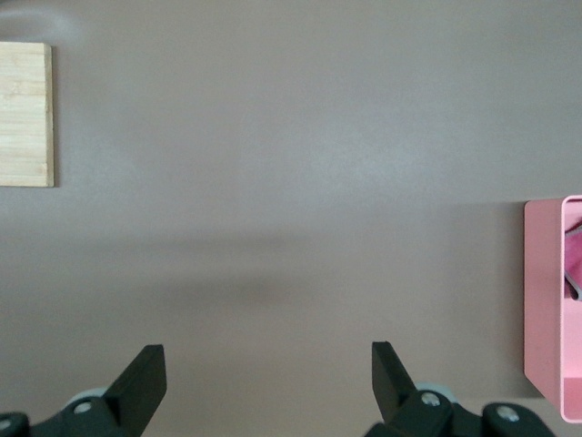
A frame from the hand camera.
The depth at the point at (35,277) is 63.0 cm.
The point at (133,84) lies at roughly 59.6 cm from the camera.
The distance from the camera to the point at (16,162) is 60.5 cm.
In this image, the depth of the point at (165,241) is roughly 61.2 cm.
The z-distance from the camera to the point at (96,338) is 63.2 cm.
From the viewpoint of this photo, the point at (74,242) is 62.2 cm away.
Relative to the camera, the point at (386,82) sits at a depth of 57.2 cm.
